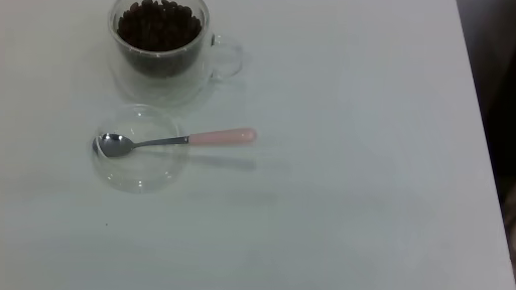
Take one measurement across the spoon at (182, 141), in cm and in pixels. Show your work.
Physical size ≈ 14.0 cm
Edge pixels: (99, 145), (254, 139)
Apparent size = √((254 − 99)² + (145 − 139)²) = 155 px
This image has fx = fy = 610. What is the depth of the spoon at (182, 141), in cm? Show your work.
Distance from the camera = focal length × physical size ÷ apparent size = 610 × 14.0 ÷ 155 = 55.1 cm
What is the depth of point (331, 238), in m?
0.517
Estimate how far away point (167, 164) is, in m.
0.548
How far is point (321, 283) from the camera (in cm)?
49.8
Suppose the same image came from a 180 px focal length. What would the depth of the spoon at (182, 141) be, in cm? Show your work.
Distance from the camera = focal length × physical size ÷ apparent size = 180 × 14.0 ÷ 155 = 16.3 cm
